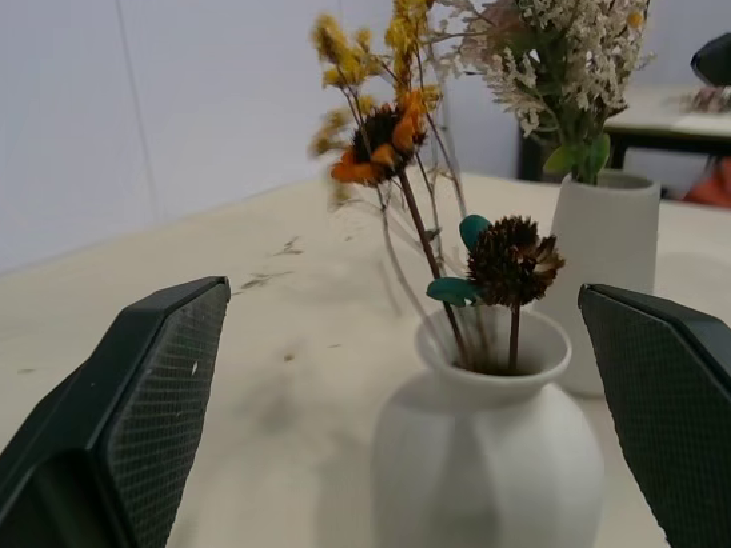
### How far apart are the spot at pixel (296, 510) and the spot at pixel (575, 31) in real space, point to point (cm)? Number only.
27.9

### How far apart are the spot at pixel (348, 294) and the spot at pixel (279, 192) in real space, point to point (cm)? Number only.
36.4

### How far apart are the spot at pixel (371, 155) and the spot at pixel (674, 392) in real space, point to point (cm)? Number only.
14.2

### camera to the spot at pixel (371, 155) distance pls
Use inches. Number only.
7.7

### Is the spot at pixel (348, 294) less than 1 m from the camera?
yes

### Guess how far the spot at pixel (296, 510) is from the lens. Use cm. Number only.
26.6

